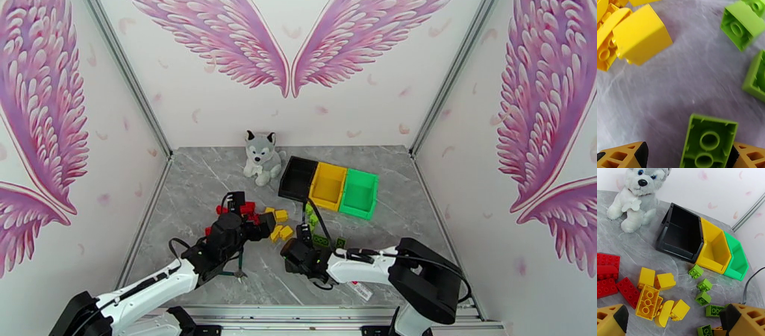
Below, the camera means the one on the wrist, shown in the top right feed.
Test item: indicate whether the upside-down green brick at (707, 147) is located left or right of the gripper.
right
